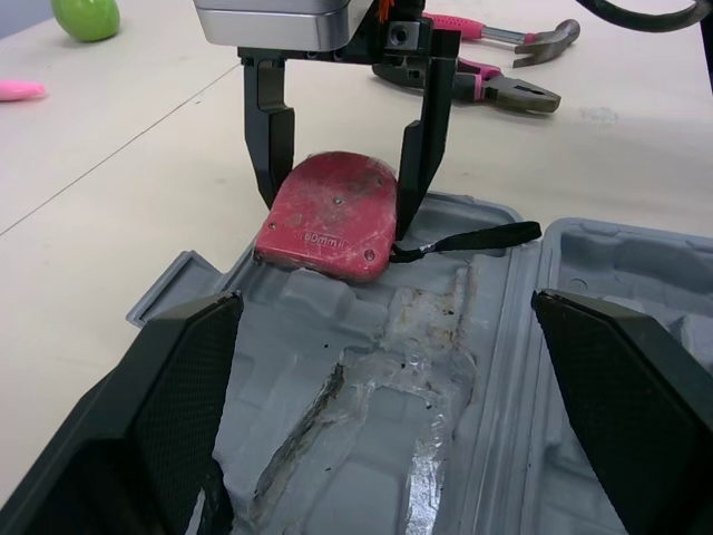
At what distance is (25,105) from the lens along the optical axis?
0.39 m

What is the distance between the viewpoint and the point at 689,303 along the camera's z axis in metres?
0.18

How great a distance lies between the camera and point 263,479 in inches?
5.66

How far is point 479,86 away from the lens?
1.046ft

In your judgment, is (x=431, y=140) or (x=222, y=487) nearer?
(x=222, y=487)

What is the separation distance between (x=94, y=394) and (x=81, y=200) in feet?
0.91

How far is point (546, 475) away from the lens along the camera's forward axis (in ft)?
0.45

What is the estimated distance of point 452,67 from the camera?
16.8 cm

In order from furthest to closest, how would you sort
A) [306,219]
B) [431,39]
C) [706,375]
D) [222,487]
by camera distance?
[306,219], [431,39], [222,487], [706,375]

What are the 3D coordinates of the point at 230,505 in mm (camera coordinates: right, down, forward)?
(-40, 76, 140)

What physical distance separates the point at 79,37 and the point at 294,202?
1.441ft

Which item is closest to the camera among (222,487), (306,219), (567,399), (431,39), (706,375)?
(706,375)

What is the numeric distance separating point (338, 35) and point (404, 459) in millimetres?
133

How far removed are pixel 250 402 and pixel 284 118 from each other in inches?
4.96

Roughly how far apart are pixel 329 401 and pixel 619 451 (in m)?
0.11

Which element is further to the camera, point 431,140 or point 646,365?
point 431,140

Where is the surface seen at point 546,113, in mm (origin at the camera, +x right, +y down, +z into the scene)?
(145, -118, 325)

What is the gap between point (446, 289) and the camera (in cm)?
19.4

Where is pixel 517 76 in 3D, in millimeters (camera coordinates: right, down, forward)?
(138, -162, 362)

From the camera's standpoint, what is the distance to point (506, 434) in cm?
14.3

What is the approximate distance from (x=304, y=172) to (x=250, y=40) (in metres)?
0.09

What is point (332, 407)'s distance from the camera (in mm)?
165

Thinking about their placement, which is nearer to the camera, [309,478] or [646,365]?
[646,365]
